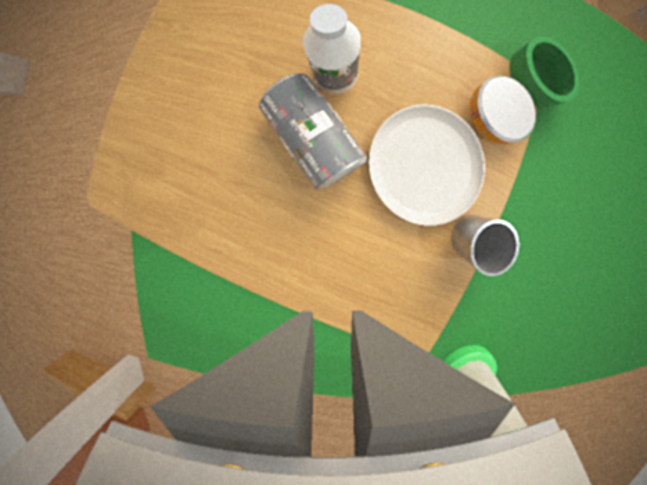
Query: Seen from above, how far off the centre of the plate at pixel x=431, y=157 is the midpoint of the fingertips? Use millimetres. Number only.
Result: 123
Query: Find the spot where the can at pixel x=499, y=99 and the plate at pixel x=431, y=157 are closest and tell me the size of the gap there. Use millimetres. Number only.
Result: 12
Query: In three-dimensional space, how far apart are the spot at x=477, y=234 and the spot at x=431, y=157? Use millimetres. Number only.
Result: 111
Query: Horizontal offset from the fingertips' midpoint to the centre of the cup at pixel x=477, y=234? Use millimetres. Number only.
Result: 164
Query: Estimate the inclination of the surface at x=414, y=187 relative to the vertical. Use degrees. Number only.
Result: 90
